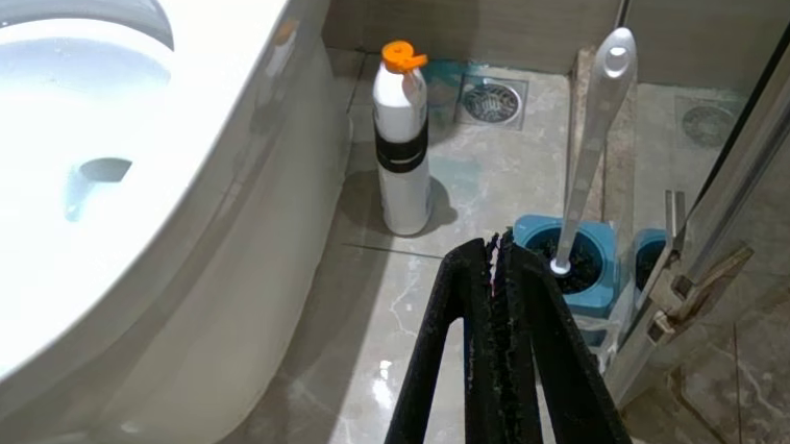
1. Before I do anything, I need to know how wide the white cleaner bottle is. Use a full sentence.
A gripper closing on the white cleaner bottle needs an opening of about 5.6 cm.
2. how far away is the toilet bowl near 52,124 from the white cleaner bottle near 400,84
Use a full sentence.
The distance from the white cleaner bottle near 400,84 to the toilet bowl near 52,124 is 33.1 cm.
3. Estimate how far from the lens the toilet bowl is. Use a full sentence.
Looking through the camera, the toilet bowl is about 62.2 cm away.
